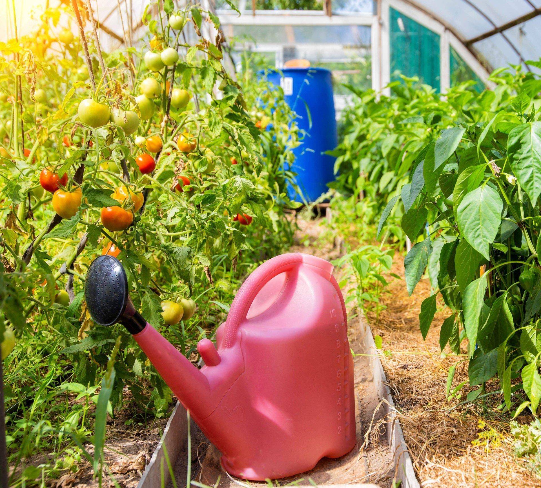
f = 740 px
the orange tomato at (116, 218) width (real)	0.06 m
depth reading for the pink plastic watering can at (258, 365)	1.42 m
